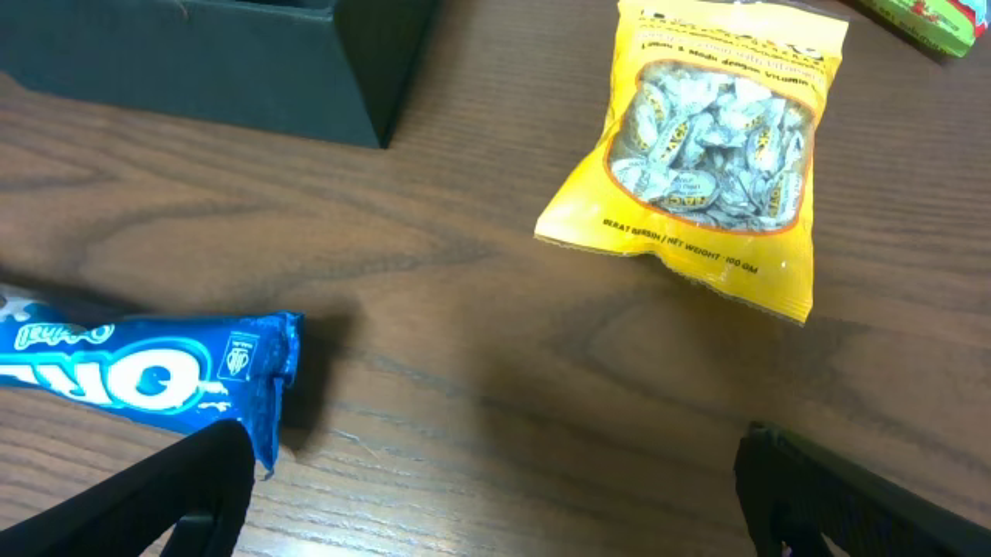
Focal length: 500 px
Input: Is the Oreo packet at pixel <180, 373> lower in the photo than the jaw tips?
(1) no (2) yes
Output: 1
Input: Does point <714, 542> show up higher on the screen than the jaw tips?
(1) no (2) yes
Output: 1
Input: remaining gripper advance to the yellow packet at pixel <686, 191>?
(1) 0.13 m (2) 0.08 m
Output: 1
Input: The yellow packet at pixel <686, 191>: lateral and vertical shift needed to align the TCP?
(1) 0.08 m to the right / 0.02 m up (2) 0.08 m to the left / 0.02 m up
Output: 1
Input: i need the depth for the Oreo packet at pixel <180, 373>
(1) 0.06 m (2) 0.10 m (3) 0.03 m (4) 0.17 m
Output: 4
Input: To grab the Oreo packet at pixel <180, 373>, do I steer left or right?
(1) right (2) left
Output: 2
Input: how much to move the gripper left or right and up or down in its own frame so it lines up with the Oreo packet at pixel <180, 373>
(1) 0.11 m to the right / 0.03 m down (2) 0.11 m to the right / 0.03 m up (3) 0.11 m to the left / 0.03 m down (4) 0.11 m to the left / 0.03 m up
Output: 3
